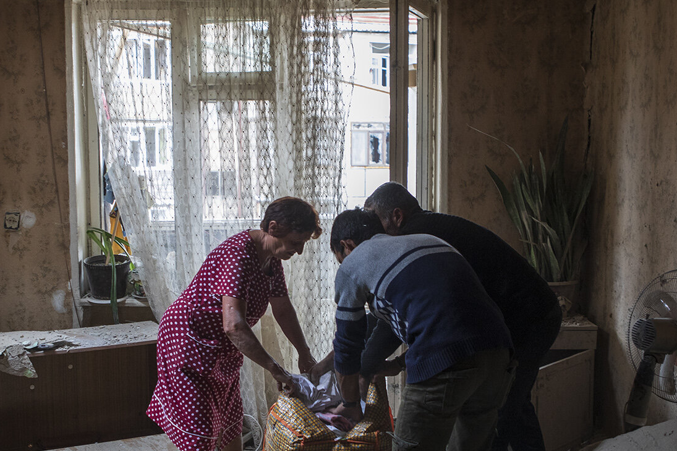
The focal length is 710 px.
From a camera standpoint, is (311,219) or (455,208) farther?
(455,208)

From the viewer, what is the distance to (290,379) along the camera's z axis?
278 cm

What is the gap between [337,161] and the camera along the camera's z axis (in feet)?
13.2

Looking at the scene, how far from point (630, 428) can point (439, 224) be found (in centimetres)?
107

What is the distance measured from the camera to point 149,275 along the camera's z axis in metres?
3.95

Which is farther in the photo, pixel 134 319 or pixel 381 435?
pixel 134 319

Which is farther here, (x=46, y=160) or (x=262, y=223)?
(x=46, y=160)

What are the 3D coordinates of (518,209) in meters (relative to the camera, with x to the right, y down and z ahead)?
(1.01, -0.08, 4.05)

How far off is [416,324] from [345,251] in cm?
50

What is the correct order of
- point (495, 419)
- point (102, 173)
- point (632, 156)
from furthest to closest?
point (102, 173) > point (632, 156) > point (495, 419)

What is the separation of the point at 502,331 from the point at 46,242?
9.37 feet

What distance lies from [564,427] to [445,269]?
1.79 meters

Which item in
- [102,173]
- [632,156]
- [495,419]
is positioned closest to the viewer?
[495,419]

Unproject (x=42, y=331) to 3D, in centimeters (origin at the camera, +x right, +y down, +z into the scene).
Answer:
(-168, 60, 389)

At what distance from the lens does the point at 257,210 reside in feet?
13.2

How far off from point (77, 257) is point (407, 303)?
2.56 metres

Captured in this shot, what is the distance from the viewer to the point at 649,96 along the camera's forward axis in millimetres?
3505

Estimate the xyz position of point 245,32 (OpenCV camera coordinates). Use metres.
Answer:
(-0.52, -1.07, 3.93)

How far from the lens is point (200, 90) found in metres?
3.96

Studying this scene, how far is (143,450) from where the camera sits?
3675 millimetres

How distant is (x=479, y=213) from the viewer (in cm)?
421

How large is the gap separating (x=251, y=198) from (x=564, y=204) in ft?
5.71

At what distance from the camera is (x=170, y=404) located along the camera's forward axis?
2.83m
